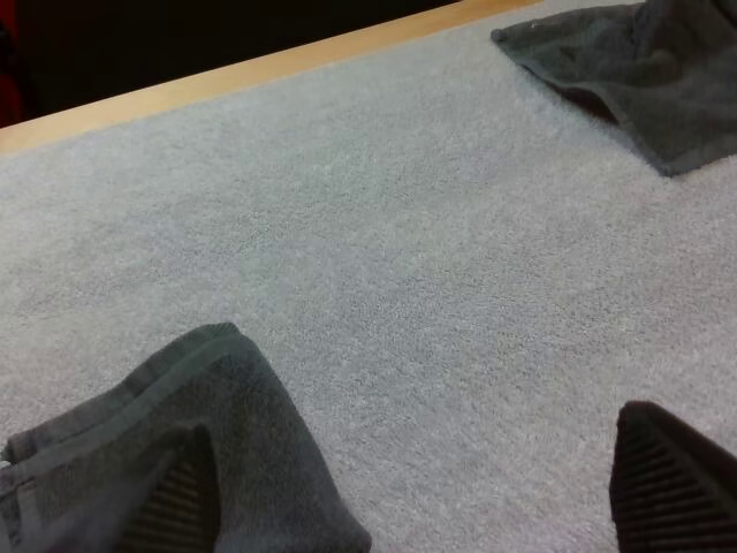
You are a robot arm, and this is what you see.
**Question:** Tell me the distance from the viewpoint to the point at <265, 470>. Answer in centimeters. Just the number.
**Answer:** 30

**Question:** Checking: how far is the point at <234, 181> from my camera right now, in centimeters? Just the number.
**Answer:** 53

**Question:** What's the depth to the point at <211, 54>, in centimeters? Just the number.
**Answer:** 101

